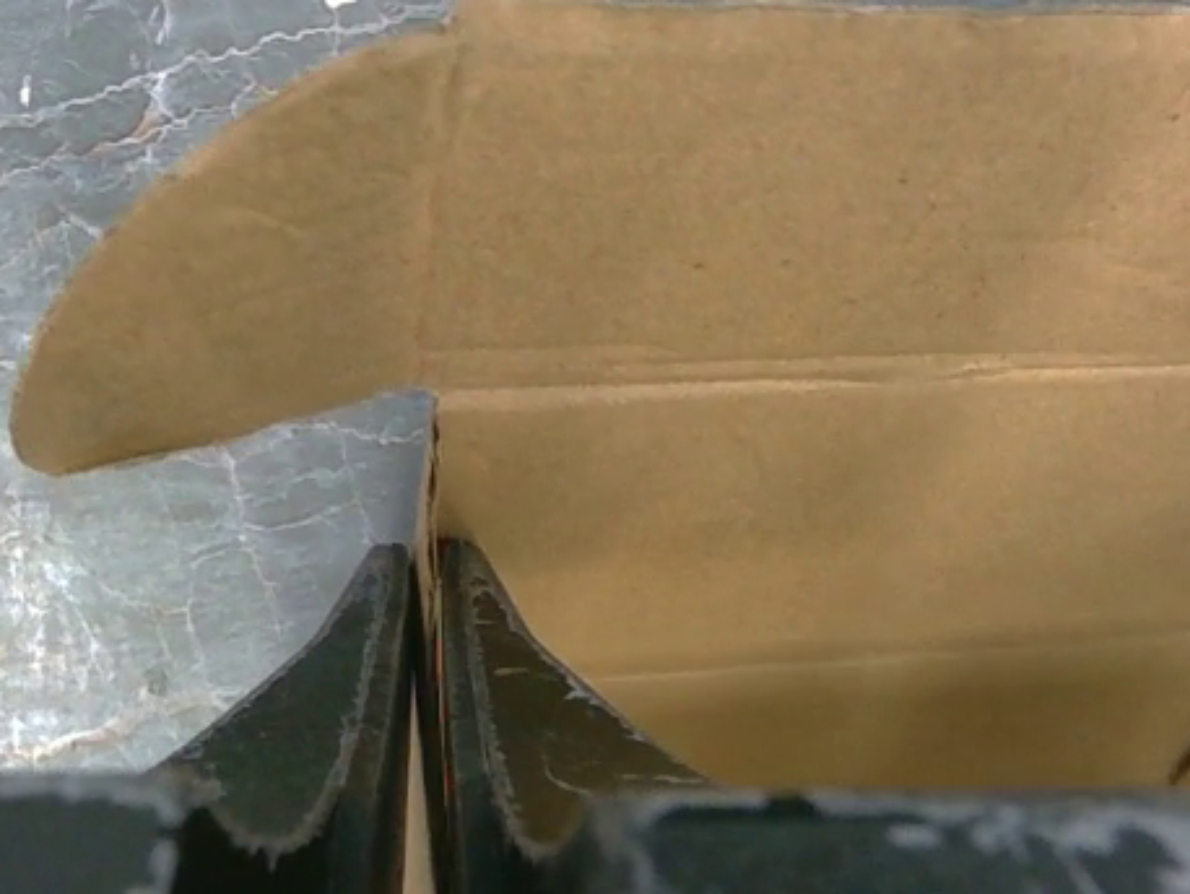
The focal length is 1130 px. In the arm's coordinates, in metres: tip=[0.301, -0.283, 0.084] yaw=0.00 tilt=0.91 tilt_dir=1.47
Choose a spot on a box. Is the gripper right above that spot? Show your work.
Box: pixel (954, 333)
Going straight down, the gripper lands at: (384, 536)
Error right in the picture ≈ 0.068 m
Error up in the picture ≈ 0.031 m
Picture right, in the arm's axes = (cos(yaw), sin(yaw)) = (cos(0.00), sin(0.00)) = (1.000, 0.000)
Picture up, in the arm's axes = (-sin(yaw), cos(yaw)) = (0.000, 1.000)
Move = error right × picture right + error up × picture up = 0.068 × (1.000, 0.000) + 0.031 × (0.000, 1.000) = (0.068, 0.031) m
Target = tip + move = (0.301, -0.283) + (0.068, 0.031) = (0.369, -0.252) m
Length of the move = √(0.068² + 0.031²) = 0.075 m
Lined up (within 0.02 m)? 0.075 ≥ 0.02, so no
